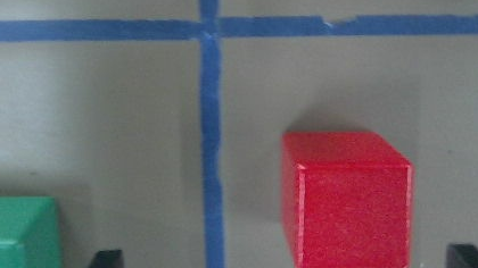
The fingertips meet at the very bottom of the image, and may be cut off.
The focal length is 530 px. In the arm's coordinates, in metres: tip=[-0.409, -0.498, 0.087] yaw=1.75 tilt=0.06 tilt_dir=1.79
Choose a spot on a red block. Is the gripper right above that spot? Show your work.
Red block: at (346, 182)
Where the gripper would land: (253, 162)
Offset right in the image ≈ 0.035 m
Offset up in the image ≈ 0.004 m
Image right, in the arm's axes = (cos(yaw), sin(yaw)) = (cos(1.75), sin(1.75)) = (-0.178, 0.984)
Image up, in the arm's axes = (-sin(yaw), cos(yaw)) = (-0.984, -0.178)
Move = offset right × image right + offset up × image up = 0.035 × (-0.178, 0.984) + 0.004 × (-0.984, -0.178) = (-0.010, 0.034) m
New position = tip + move = (-0.409, -0.498) + (-0.010, 0.034) = (-0.419, -0.464) m
Distance to move = √((-0.010)² + 0.034²) = 0.035 m
Lined up (within 0.02 m)? 0.035 ≥ 0.02, so no
